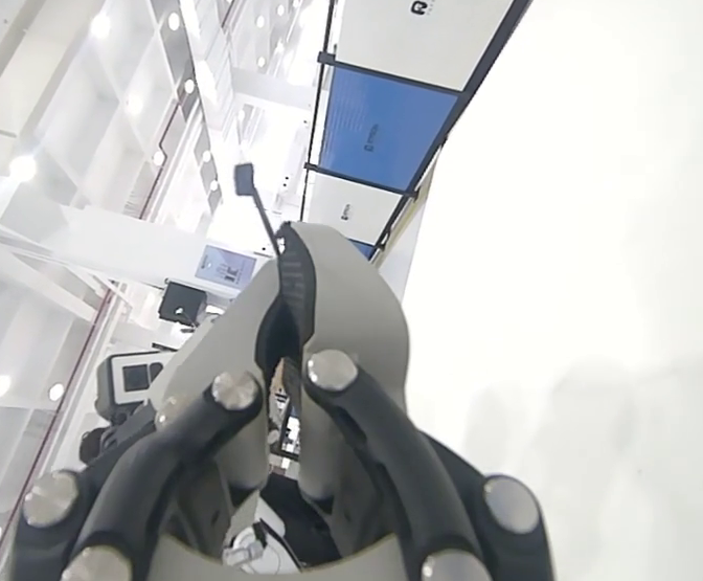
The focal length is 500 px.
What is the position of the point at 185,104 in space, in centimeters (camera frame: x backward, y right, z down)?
(-717.8, -265.3, -303.2)

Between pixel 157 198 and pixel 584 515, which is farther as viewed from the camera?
pixel 157 198

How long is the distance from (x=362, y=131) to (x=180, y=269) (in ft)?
10.162

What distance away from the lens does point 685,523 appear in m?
0.166

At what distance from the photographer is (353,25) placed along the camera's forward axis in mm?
2583

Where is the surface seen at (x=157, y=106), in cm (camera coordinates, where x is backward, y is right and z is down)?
(-696.8, -304.3, -293.7)

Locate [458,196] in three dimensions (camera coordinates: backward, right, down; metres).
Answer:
(-0.538, 0.117, -0.107)

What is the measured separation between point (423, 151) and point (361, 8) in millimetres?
1114

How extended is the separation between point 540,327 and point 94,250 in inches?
231.40

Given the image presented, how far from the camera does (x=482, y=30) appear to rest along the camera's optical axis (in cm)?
248.3

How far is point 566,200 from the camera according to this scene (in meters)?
0.300

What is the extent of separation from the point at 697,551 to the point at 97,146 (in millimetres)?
7603

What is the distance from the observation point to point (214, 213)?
7118mm

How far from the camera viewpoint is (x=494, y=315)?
14.21 inches

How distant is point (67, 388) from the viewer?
704.5cm

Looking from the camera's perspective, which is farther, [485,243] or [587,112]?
[485,243]

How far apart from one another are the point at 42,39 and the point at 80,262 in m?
2.736

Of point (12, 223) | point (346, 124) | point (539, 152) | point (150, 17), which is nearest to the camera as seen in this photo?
point (539, 152)

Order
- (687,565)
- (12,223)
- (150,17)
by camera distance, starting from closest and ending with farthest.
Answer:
(687,565) → (12,223) → (150,17)

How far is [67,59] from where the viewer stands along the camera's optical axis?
5131 millimetres

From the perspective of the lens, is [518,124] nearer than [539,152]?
No

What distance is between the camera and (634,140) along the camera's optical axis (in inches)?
9.79

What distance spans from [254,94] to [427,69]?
192.86 inches
